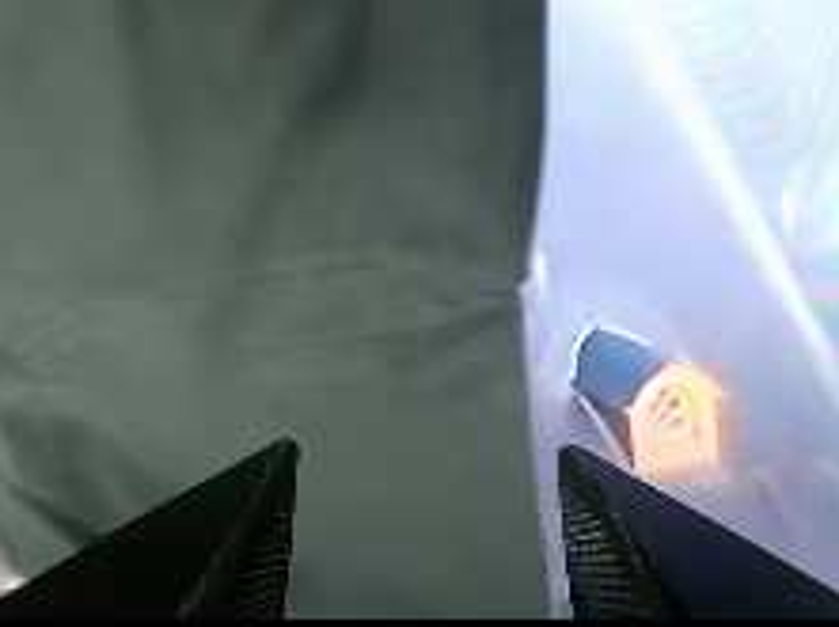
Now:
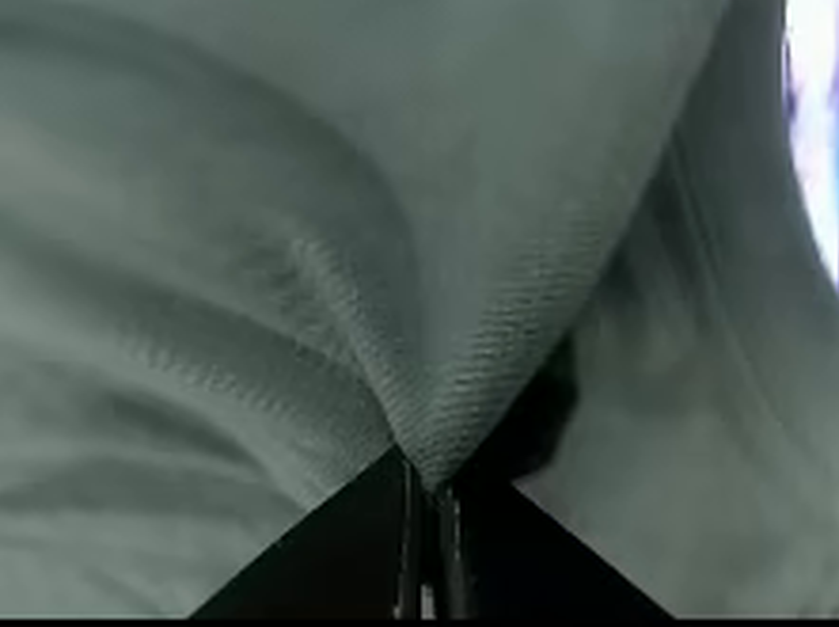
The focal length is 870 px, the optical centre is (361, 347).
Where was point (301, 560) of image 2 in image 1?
on the gripper
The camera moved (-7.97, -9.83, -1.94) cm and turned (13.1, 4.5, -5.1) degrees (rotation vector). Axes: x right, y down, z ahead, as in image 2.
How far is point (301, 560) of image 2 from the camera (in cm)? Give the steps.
Same point in image 1: it moves with the camera, so can't triangulate
Estimated depth ≈ 11.7 cm
